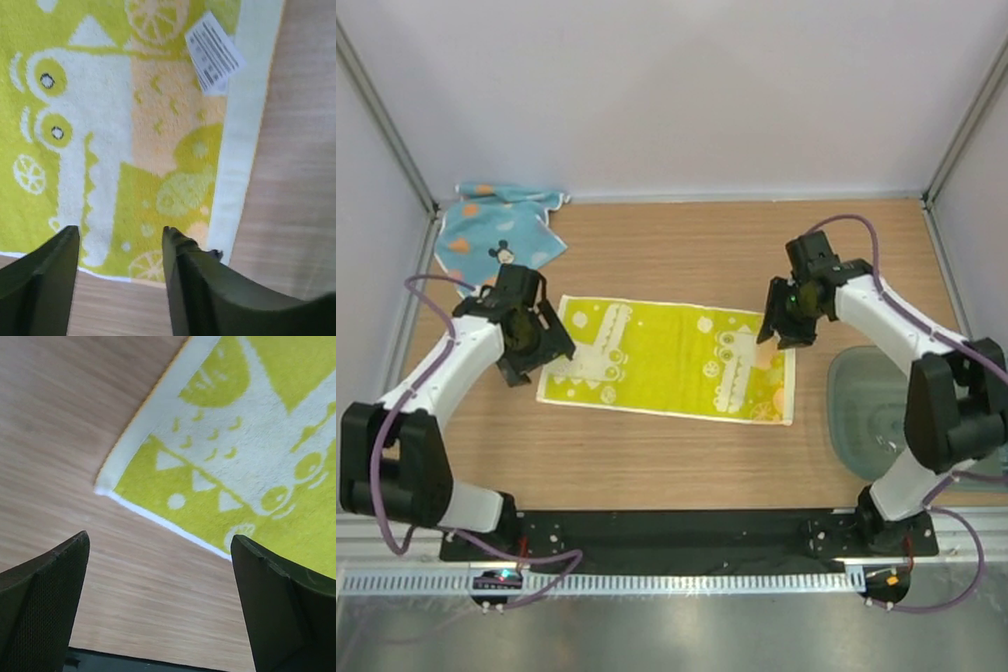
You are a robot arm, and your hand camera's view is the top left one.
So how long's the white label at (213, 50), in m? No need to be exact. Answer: 0.03 m
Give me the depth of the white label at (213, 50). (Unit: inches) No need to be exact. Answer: 7 in
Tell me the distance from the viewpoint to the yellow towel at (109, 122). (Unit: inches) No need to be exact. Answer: 8 in
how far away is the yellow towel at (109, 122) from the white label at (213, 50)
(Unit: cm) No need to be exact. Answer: 8 cm
